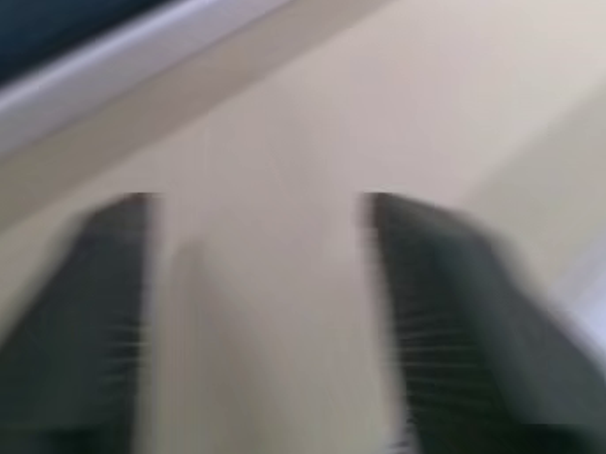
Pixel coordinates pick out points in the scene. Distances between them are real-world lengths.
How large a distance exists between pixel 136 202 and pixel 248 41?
0.194ft

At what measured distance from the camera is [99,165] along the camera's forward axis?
115 mm

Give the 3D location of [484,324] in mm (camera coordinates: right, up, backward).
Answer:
(17, -9, -72)

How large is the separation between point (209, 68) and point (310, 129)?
22 mm

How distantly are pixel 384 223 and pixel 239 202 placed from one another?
0.033 meters

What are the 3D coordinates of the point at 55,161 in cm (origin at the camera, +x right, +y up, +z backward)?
(-4.1, 1.1, -11.2)

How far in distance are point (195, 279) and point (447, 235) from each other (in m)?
0.046

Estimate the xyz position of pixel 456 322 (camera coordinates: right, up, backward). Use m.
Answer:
(0.015, -0.010, -0.075)

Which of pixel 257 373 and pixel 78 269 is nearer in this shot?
pixel 78 269

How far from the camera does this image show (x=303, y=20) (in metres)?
0.140

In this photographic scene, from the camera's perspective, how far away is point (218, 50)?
0.131 metres

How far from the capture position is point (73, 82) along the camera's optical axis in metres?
0.102

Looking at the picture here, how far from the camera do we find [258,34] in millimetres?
135

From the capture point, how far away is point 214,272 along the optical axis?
0.115m

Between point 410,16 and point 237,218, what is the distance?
6.3 centimetres

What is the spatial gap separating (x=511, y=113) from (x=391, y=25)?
0.103 feet

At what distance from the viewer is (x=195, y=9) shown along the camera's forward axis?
11.1cm

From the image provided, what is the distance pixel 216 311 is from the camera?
11.1 centimetres

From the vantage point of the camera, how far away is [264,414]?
10.1 centimetres
